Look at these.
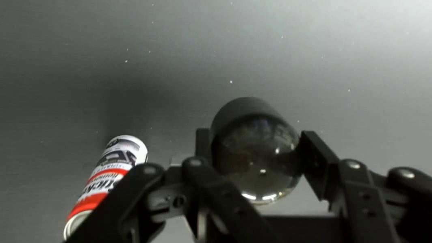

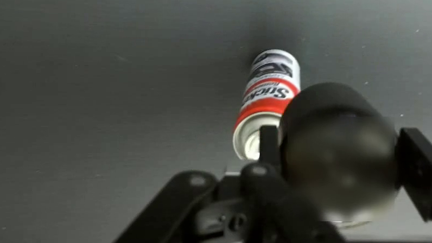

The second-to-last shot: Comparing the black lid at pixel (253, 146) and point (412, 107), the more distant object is point (412, 107).
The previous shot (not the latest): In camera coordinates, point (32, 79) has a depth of 0.325 m.
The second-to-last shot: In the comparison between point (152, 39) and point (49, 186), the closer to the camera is point (152, 39).
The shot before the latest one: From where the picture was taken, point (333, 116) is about 0.382 m away.
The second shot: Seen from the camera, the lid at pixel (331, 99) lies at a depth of 0.161 m.
